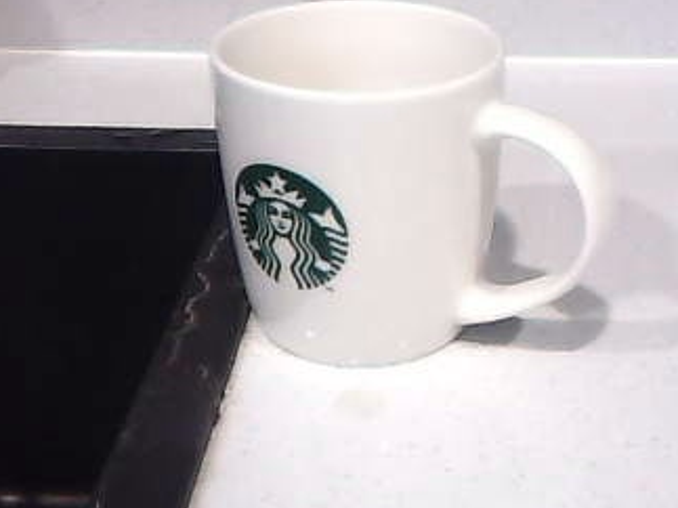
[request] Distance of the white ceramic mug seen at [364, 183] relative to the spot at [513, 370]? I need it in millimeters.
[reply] Estimated: 80 millimeters.
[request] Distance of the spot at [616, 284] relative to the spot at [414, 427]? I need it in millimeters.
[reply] Estimated: 104 millimeters.
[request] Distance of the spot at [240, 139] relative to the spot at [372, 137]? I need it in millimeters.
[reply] Estimated: 41 millimeters.
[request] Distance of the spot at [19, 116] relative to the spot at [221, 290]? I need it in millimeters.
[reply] Estimated: 203 millimeters.
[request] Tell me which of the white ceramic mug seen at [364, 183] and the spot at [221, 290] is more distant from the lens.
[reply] The spot at [221, 290] is further.
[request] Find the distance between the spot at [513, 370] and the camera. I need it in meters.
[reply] Maybe 0.291 meters.
